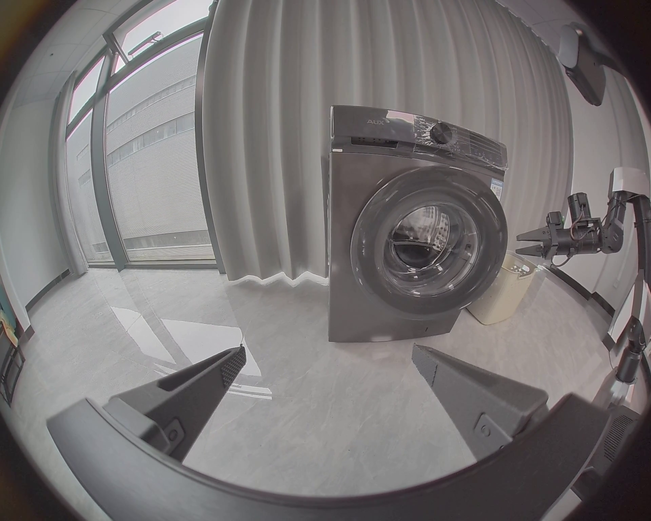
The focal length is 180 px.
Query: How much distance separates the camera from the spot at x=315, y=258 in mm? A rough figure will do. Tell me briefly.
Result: The distance between the lens and the spot at x=315, y=258 is 1120 mm.
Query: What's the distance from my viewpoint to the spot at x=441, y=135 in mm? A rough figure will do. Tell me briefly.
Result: Seen from the camera, the spot at x=441, y=135 lies at a depth of 345 mm.
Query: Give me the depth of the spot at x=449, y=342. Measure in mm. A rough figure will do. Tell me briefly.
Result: The spot at x=449, y=342 is at a depth of 676 mm.
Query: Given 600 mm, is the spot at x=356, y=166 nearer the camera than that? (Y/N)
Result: Y
